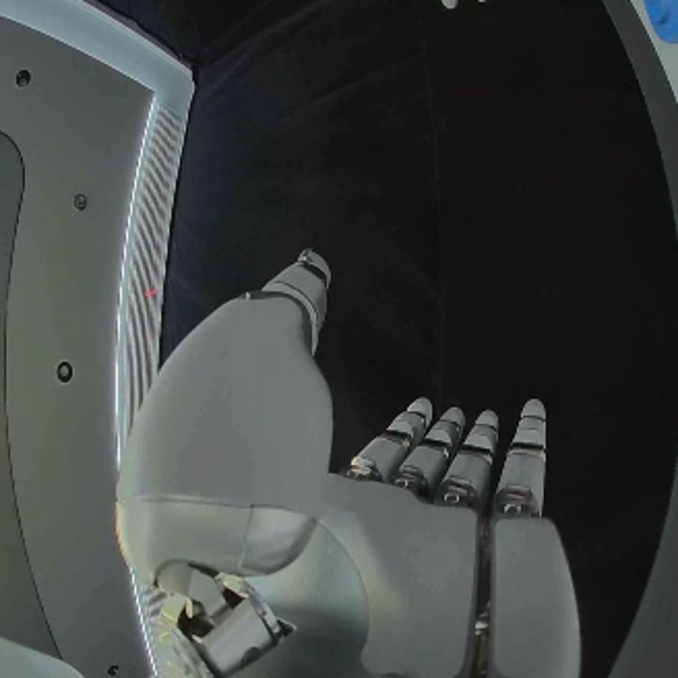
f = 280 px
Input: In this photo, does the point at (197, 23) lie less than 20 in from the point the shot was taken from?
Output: no
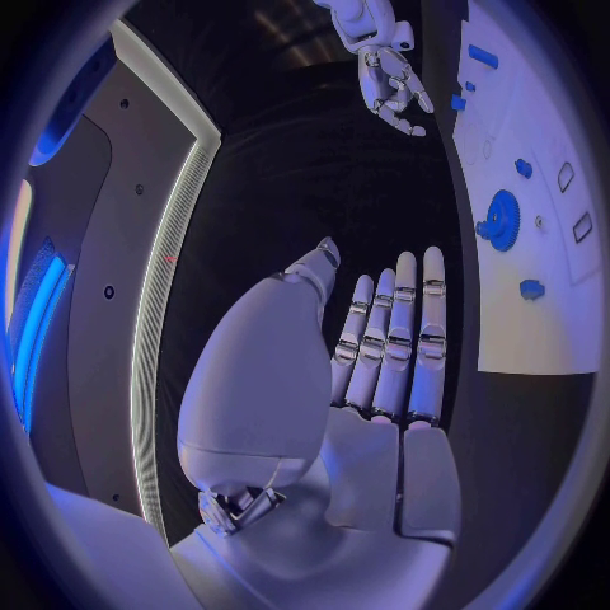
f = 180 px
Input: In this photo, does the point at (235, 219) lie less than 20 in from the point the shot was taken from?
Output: no
